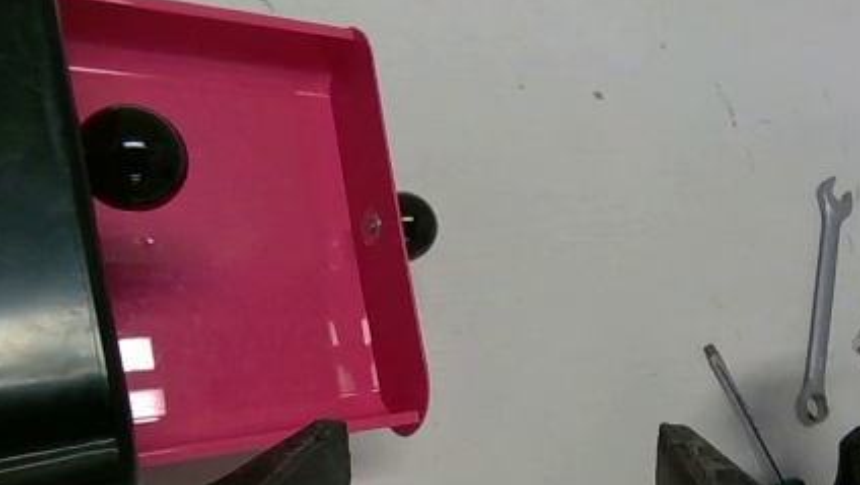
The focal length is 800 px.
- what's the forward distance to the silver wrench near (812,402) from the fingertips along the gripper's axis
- ~9.2 inches
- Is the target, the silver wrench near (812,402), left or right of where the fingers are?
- Right
